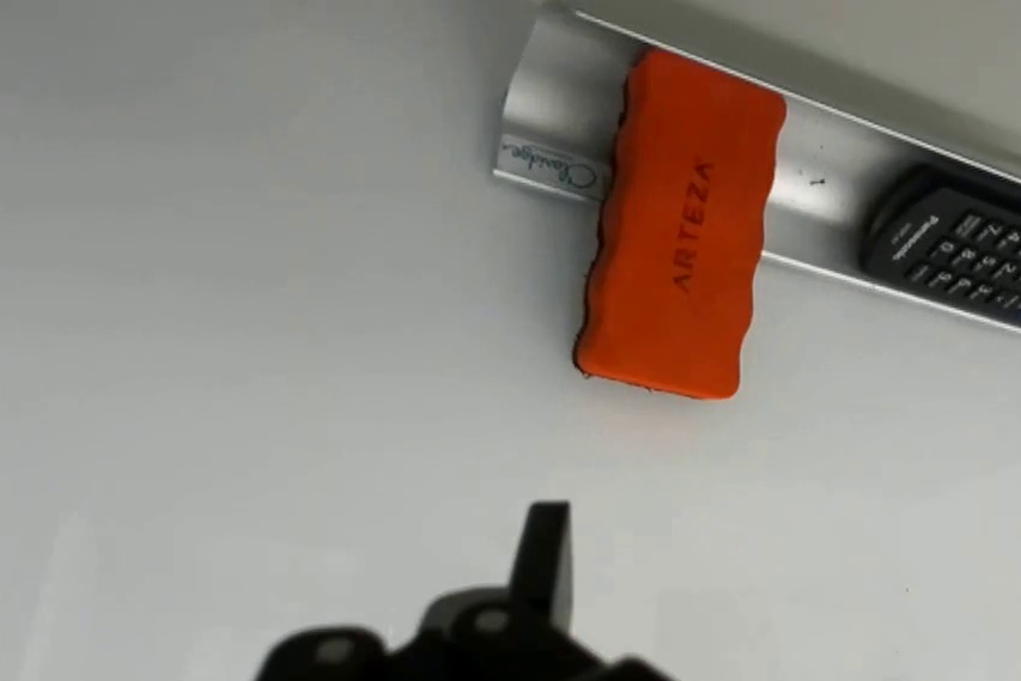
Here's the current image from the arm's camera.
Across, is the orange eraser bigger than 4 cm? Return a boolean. True
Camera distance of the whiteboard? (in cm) 28.4 cm
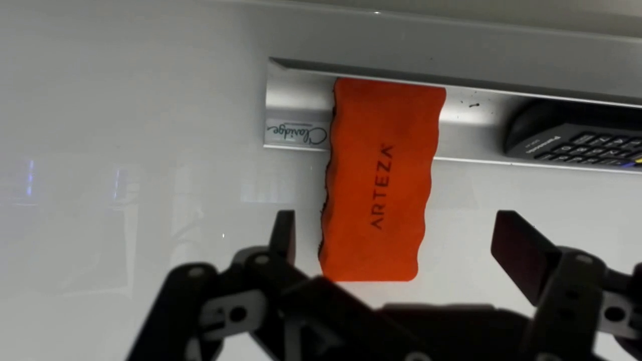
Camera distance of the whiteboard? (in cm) 21.6 cm
